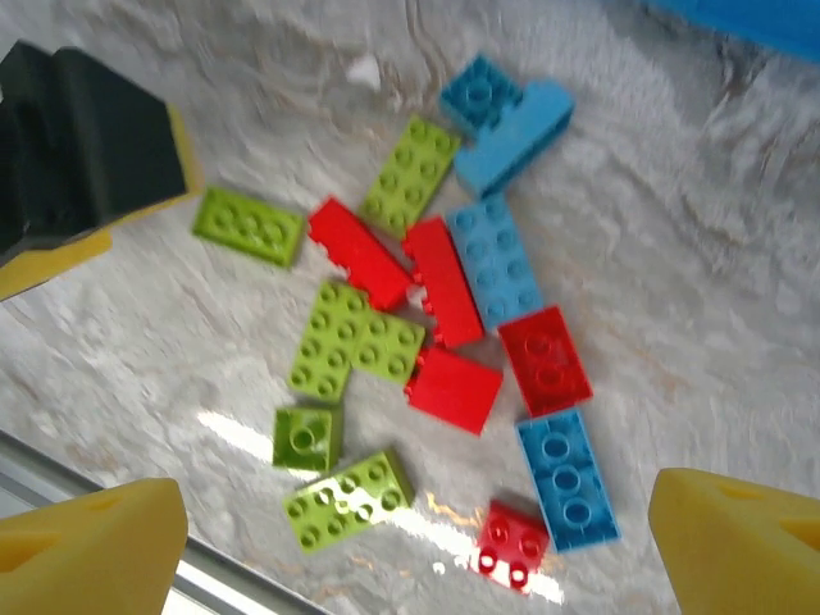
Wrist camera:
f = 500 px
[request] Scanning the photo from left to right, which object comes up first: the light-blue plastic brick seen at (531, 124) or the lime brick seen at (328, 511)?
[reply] the lime brick
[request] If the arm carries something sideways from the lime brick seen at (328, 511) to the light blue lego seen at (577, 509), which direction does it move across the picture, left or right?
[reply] right
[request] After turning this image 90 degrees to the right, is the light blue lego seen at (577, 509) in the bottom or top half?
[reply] bottom
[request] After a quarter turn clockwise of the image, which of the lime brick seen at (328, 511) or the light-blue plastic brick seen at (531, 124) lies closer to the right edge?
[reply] the light-blue plastic brick
